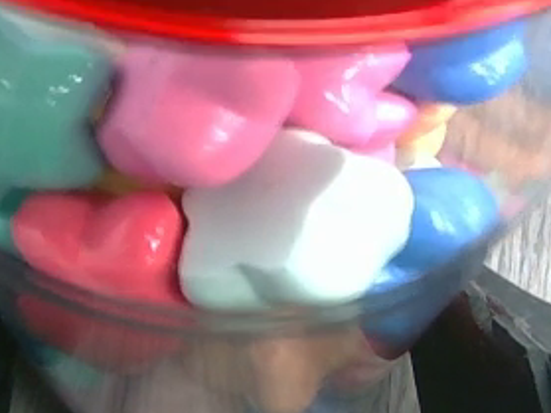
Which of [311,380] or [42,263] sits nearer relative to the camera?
[42,263]

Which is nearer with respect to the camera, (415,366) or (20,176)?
(20,176)

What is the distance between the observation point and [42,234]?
77mm

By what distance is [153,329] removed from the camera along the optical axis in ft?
0.27

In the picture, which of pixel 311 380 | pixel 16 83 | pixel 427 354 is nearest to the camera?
pixel 16 83

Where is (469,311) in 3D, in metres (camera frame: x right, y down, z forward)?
(0.027, 0.014, 0.111)

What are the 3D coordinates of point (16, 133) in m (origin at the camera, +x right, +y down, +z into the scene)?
(-0.025, -0.007, 0.073)

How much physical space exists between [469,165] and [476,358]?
36mm

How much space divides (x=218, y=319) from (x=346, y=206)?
0.02m

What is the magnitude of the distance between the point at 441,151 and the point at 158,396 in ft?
0.16

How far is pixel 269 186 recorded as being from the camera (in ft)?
0.24

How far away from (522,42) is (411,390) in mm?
90

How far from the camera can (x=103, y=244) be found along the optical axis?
75 mm

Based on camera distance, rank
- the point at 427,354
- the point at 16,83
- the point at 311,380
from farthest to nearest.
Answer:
the point at 427,354, the point at 311,380, the point at 16,83

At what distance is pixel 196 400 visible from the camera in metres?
0.10

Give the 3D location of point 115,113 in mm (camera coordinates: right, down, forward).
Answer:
(-15, -9, 70)

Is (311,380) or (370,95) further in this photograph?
(311,380)

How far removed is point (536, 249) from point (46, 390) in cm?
10.4

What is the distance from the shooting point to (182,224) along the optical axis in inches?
2.96

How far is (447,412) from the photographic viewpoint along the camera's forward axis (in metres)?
0.12

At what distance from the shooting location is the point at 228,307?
75 mm

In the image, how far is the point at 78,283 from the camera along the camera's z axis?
7.7cm

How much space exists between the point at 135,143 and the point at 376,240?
0.02 meters
